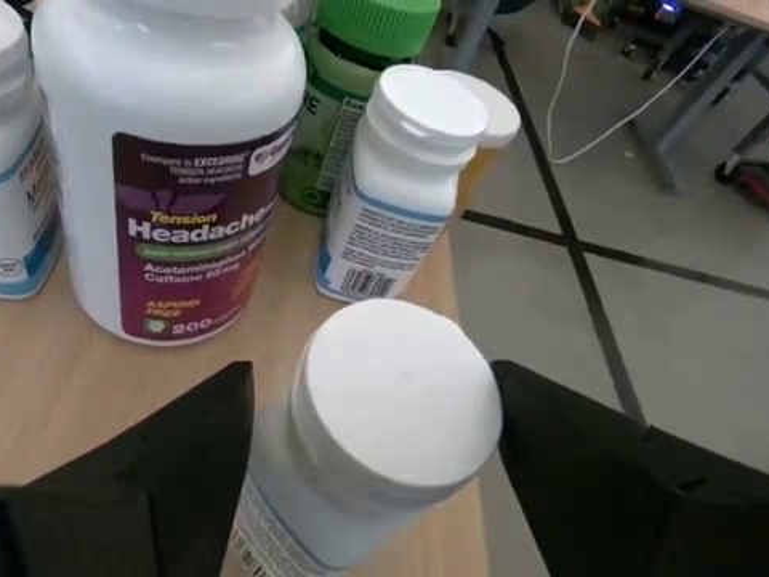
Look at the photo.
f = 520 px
For the white cap at pixel column 503, row 114 to come early in a sideways sweep across the picture, which side should the sweep start on, left or right?
Answer: right
Would nudging the camera rightward bring the white cap at pixel column 503, row 114 closer to the middle of the view?
Answer: yes
